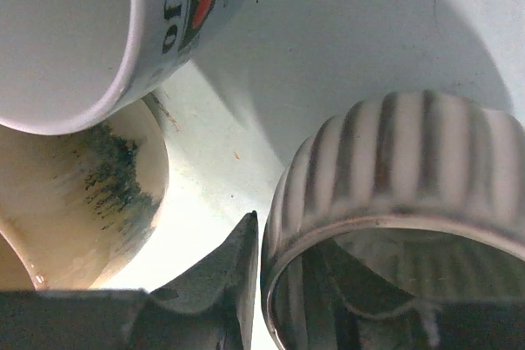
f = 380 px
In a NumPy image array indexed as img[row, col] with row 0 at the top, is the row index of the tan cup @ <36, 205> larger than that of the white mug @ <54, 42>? Yes
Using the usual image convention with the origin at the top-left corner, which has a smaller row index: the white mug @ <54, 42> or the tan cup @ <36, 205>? The white mug
